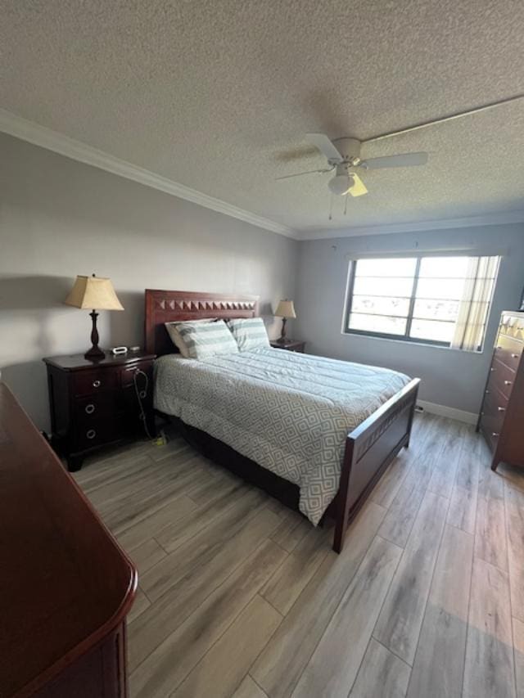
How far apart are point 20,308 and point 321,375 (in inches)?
94.9

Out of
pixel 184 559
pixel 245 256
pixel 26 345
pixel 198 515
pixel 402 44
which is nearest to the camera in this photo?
pixel 402 44

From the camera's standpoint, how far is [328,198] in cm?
300

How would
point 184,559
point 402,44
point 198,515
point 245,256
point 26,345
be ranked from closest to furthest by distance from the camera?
point 402,44
point 184,559
point 198,515
point 26,345
point 245,256

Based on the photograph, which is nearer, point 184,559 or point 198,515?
point 184,559

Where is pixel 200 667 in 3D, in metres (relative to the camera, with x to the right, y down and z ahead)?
(-0.24, 1.23, 1.12)

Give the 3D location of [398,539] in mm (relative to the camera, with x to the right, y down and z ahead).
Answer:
(831, 1163, 1771)

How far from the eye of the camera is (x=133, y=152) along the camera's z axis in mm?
2295

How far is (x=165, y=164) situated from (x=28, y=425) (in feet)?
7.50

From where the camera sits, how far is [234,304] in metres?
3.72

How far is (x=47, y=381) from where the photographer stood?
2.36 metres

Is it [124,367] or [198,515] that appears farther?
[124,367]

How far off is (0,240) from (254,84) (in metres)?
1.96

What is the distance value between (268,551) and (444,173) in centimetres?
298

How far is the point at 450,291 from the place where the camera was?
3658 mm

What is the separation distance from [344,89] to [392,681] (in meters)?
2.61

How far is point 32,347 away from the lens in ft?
7.44

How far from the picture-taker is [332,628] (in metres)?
1.28

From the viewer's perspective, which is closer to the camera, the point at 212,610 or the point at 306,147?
the point at 212,610

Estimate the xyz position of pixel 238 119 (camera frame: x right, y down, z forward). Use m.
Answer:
(-0.14, -1.40, 1.77)

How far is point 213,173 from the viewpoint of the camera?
256 centimetres

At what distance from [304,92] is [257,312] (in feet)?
9.09

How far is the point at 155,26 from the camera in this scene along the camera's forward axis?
1204mm
